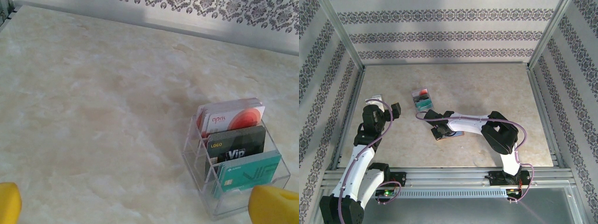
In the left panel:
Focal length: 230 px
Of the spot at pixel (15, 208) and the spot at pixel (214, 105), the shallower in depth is the spot at pixel (15, 208).
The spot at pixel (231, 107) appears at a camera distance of 29.9 centimeters.
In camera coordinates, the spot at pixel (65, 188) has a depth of 27.3 centimeters.
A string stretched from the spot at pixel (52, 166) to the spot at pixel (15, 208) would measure 21.3 centimeters.
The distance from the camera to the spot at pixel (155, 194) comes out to 29.2 centimeters.
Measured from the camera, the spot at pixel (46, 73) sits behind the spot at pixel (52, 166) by 9.5 centimeters.
